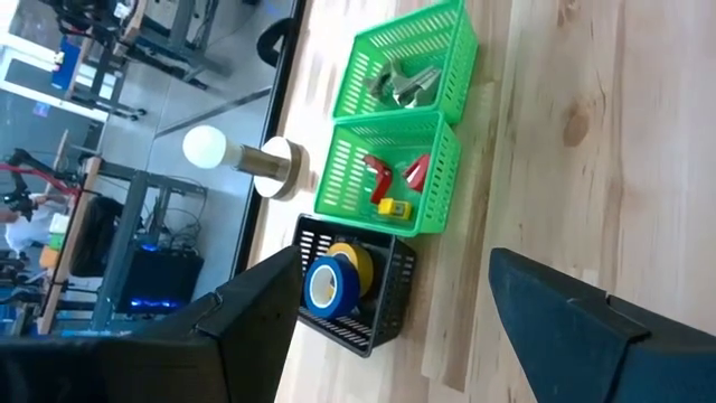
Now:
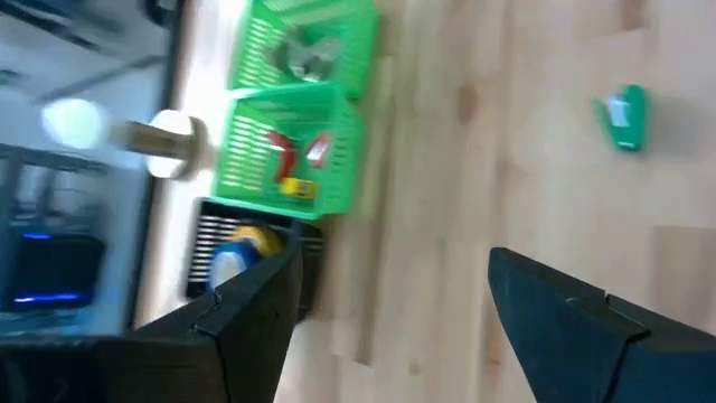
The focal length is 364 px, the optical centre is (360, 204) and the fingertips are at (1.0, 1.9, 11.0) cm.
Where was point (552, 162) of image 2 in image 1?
[677, 183]
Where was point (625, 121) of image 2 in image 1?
out of view
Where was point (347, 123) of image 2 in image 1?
[446, 146]
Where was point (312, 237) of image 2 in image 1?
[406, 256]
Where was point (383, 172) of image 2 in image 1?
[481, 195]
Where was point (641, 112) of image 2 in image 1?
out of view
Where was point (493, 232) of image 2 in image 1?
[605, 256]
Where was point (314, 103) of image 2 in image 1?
[412, 128]
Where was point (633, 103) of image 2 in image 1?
out of view
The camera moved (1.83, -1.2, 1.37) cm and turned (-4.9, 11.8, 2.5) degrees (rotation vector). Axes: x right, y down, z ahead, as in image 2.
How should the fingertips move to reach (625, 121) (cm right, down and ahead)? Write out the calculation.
Match in image 1: out of view, so can't triangulate
Depth ≈ 21.7 cm
Right of the camera ≈ 16.1 cm
Down from the camera ≈ -5.0 cm
Offset = (right, down, depth) - fingertips = (16.1, -5.0, 21.7) - (1.0, 1.9, 11.0) = (15.1, -6.9, 10.7) cm
Is that point where the fingertips would close? no
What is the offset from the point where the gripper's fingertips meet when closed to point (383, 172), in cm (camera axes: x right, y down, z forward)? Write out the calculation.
Match in image 1: (481, 195)
Lens distortion: small, but the shift is too small to rely on once the turn is undone
Depth ≈ 32.8 cm
Right of the camera = (x - centre x) × depth / focal length = (383 - 360) × 32.8 / 364 = 2.1 cm
Down from the camera = (y - centre y) × depth / focal length = (172 - 204) × 32.8 / 364 = -2.9 cm
Offset = (right, down, depth) - fingertips = (2.1, -2.9, 32.8) - (1.0, 1.9, 11.0) = (1.1, -4.8, 21.8) cm
Is that point where the fingertips would close? no
